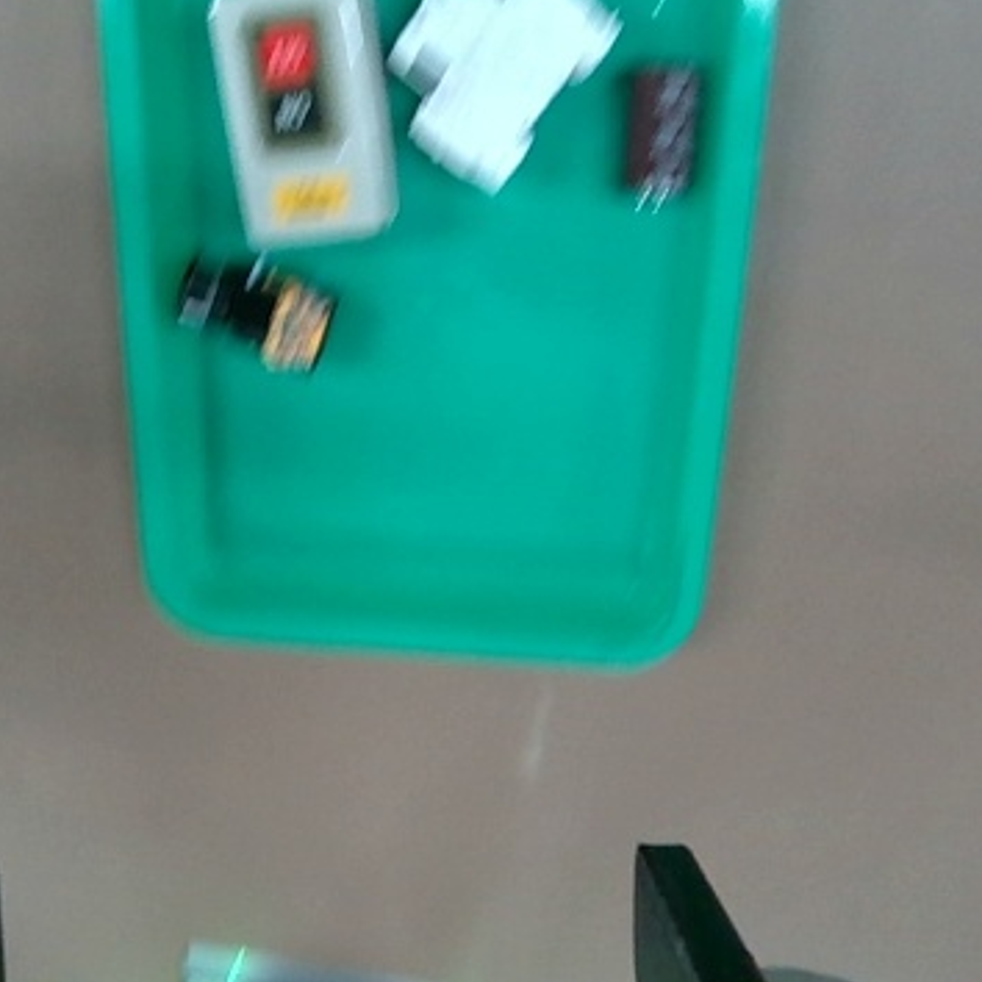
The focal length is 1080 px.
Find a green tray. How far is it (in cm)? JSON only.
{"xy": [489, 472], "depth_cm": 50.8}
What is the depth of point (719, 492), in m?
0.50
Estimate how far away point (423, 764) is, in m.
0.57
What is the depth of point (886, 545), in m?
0.50
